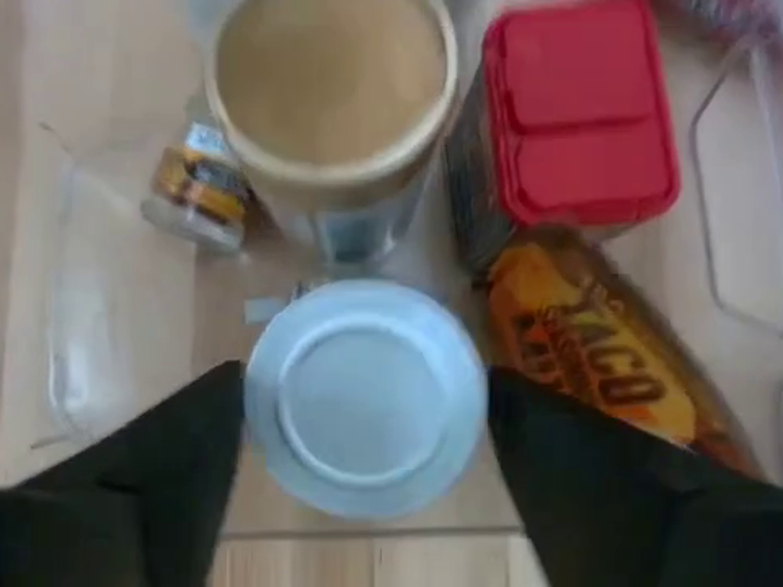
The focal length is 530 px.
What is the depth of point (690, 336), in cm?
21.5
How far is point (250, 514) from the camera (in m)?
0.220
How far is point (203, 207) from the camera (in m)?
0.198
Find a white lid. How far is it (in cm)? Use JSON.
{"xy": [367, 398], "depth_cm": 9.8}
